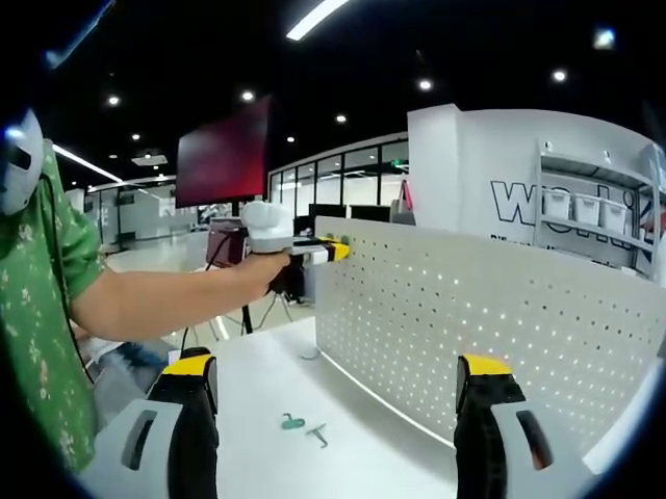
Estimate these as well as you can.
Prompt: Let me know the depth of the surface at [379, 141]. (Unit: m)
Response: 3.735 metres

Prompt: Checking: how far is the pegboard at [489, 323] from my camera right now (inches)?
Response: 8.7 inches

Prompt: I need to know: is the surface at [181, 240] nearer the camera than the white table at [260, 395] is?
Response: No

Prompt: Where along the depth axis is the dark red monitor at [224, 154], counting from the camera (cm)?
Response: 63.5 centimetres

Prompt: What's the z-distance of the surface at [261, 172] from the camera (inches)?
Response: 23.2 inches

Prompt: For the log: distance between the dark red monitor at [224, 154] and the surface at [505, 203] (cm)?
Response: 263.5 centimetres

